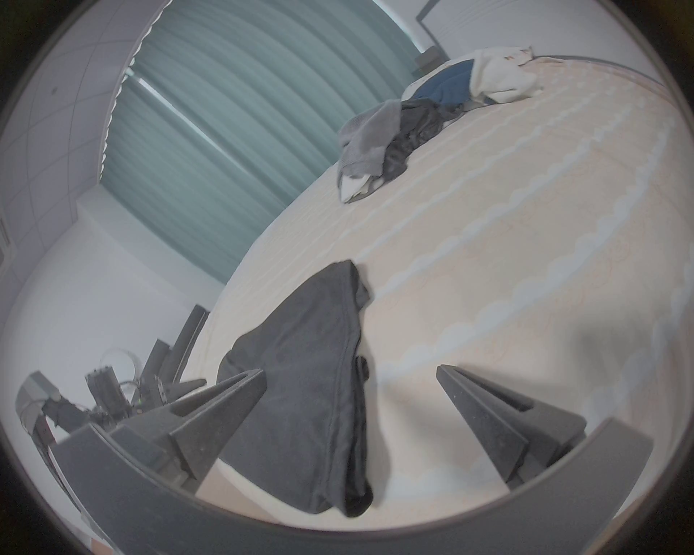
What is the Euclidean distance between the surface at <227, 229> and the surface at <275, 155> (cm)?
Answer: about 100.1 cm
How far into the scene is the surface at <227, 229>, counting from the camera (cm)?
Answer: about 183.4 cm
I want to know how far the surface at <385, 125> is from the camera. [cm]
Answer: about 30.1 cm
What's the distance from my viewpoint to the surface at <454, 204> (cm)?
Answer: about 17.4 cm
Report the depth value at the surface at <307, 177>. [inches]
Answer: about 58.4 in
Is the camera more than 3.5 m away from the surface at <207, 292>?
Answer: no
